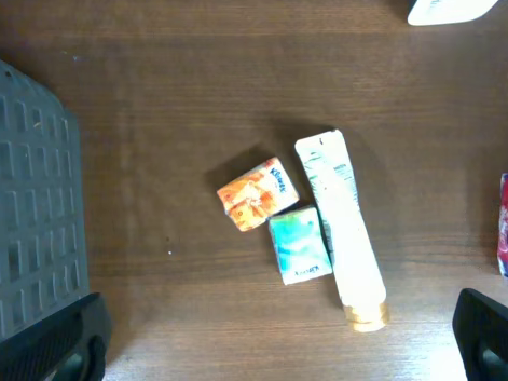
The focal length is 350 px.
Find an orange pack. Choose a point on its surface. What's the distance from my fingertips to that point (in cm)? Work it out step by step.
Where the fingertips would meet: pixel (281, 311), depth ≈ 9.5 cm
Orange pack: pixel (260, 192), depth ≈ 37.2 cm
Forward = object depth − fingertip depth = 37.2 − 9.5 = 27.7 cm
Right of the fingertips ≈ -2.5 cm
Down from the fingertips ≈ -2.8 cm
Total distance = √(forward² + right² + down²) = √(27.7² + (-2.5)² + (-2.8)²) = 28.0 cm
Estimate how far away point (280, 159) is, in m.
0.40
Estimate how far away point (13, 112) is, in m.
0.27
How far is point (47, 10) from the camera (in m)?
0.38
